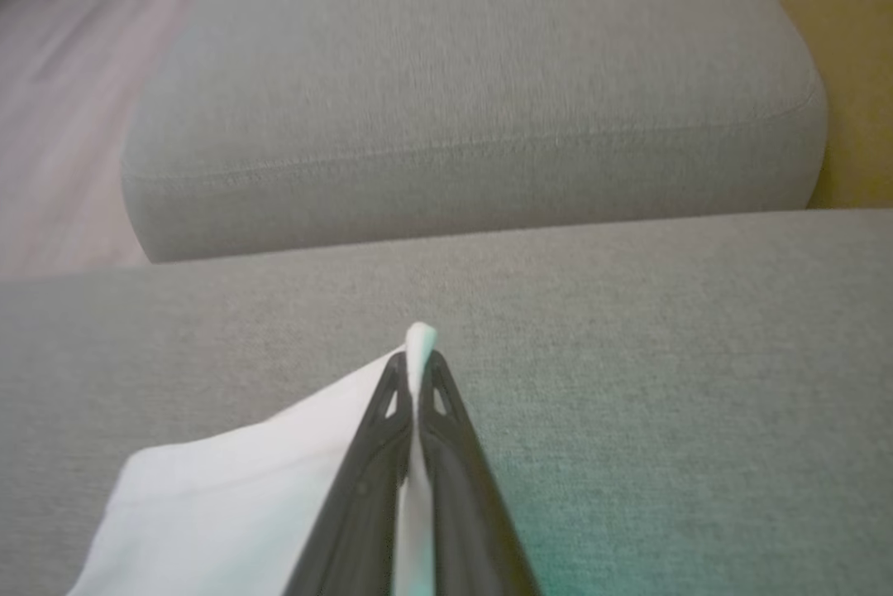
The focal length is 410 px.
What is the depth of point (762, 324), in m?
0.151
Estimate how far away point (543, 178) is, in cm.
27.9
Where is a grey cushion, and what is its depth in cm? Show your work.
Position in the image: (352, 121)
Opposite edges: (129, 134), (818, 77)
Size in pixels = sqrt((818 - 129)^2 + (134 - 77)^2) = 691 px
True size: about 52.0 cm
Distance from the camera = focal length * true size / size in pixels = 410 * 52.0 / 691 = 30.9 cm
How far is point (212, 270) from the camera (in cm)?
21.4
